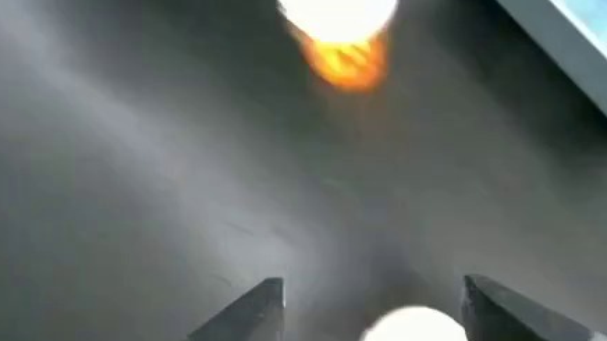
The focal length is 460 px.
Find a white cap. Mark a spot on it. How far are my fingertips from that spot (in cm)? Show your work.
Where the fingertips would meet: pixel (383, 301), depth ≈ 10.9 cm
White cap: pixel (337, 7), depth ≈ 19.8 cm
Ahead = object depth - fingertip depth = 19.8 - 10.9 = 8.9 cm
Right of the fingertips ≈ -1.1 cm
Down from the fingertips ≈ -11.3 cm
Total distance = √(ahead² + right² + down²) = √(8.9² + (-1.1)² + (-11.3)²) = 14.4 cm
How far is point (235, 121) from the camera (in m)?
0.265
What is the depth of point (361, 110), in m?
0.257
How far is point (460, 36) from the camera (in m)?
0.256
